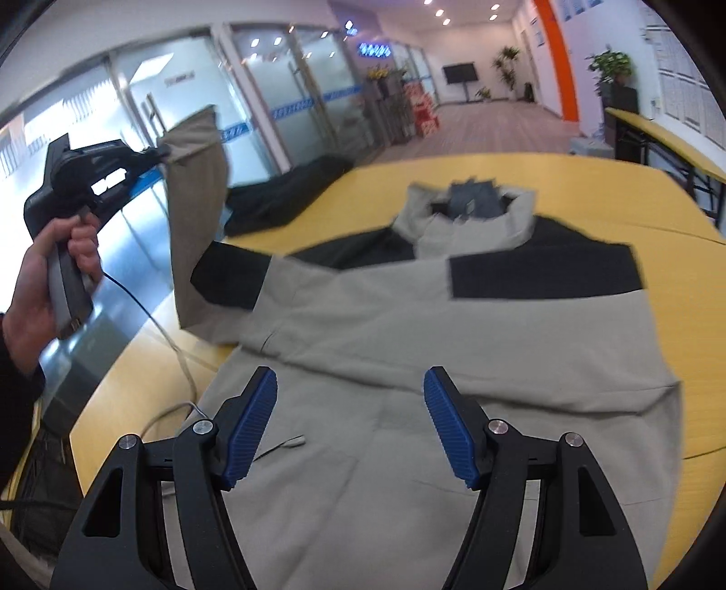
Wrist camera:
Report the point-to-point distance between the spot at (345, 369) and the point at (409, 345). Use cm. Leave out the unit.
7.3
Not the pixel distance, the real one: how far is the dark garment at (291, 191) from the spot at (305, 348) (cm)? Leave out the unit.
55.2
which one closer to camera, the spot at (360, 537) or the dark garment at (291, 191)?
spot at (360, 537)
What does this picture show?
A grey and black garment is laid out on a yellow table in an office-like space, while a hand-held gripper on the left lifts one of its sleeves.
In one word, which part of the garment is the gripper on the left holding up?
Sleeve
Could you check if the point at (409, 345) is closer to the camera than 10 centimeters? Write 1 for yes and 0 for no.
0
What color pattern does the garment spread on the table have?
It is mostly grey with black blocks across the upper part and on the sleeve.
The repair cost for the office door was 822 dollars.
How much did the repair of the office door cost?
The repair of the office door cost 822 dollars.
